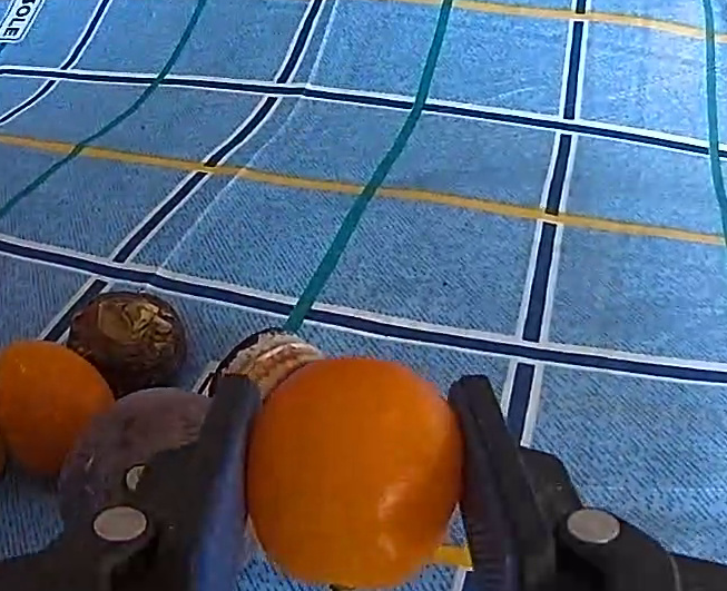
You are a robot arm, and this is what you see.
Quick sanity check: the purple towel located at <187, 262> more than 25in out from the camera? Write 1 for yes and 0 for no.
This photo doesn't show any purple towel.
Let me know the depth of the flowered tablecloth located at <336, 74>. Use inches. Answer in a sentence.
I don't see the flowered tablecloth anywhere in the frame.
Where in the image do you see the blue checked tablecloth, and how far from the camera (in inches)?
<563, 143>, 13in
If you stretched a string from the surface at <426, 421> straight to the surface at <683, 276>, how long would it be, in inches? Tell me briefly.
7in
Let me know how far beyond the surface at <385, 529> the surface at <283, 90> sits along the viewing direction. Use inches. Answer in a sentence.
The surface at <283, 90> sits 10in further back.
